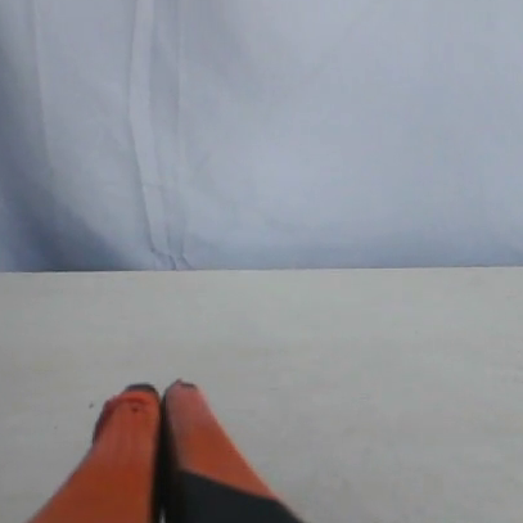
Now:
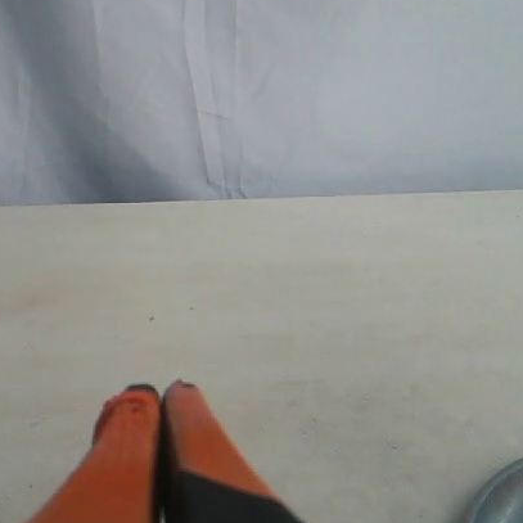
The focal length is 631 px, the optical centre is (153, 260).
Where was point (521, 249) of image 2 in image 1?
[445, 332]
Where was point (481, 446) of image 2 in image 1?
out of view
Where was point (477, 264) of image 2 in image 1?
[405, 346]
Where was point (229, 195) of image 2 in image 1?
[173, 264]
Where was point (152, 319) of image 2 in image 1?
[92, 406]
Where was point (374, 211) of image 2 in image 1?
[310, 287]
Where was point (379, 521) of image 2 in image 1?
out of view
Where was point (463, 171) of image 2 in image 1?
[393, 246]
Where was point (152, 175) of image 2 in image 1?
[97, 242]
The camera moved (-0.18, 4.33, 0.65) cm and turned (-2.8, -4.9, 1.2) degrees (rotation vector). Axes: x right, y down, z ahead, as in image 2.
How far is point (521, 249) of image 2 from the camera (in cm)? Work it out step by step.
Match in image 1: (445, 332)
Lens distortion: too large to triangulate
Depth ≈ 58.9 cm
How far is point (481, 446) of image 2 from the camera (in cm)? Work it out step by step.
Match in image 1: out of view, so can't triangulate
Depth ≈ 37.4 cm
